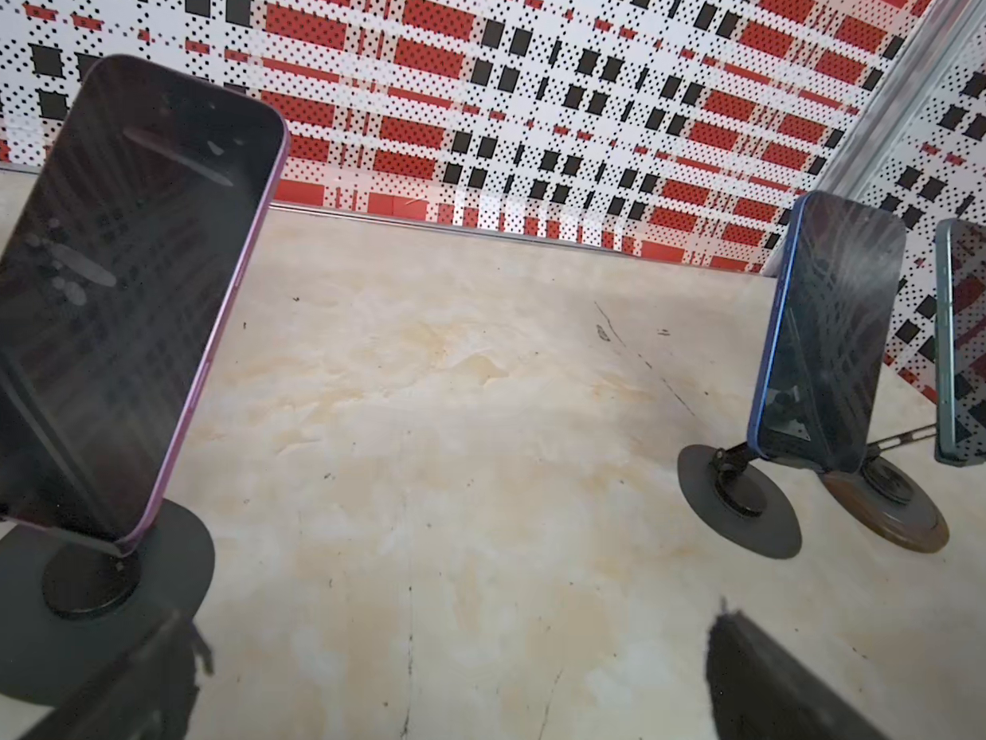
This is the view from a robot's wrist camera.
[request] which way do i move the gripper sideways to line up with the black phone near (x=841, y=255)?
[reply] Right.
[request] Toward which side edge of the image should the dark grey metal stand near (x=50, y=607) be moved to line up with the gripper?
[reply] Right.
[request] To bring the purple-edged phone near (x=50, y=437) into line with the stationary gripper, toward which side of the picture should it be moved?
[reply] Right.
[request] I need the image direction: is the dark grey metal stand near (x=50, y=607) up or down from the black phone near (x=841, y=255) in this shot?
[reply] Down.
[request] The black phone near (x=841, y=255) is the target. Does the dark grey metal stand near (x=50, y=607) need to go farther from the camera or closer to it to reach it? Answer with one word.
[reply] Farther.
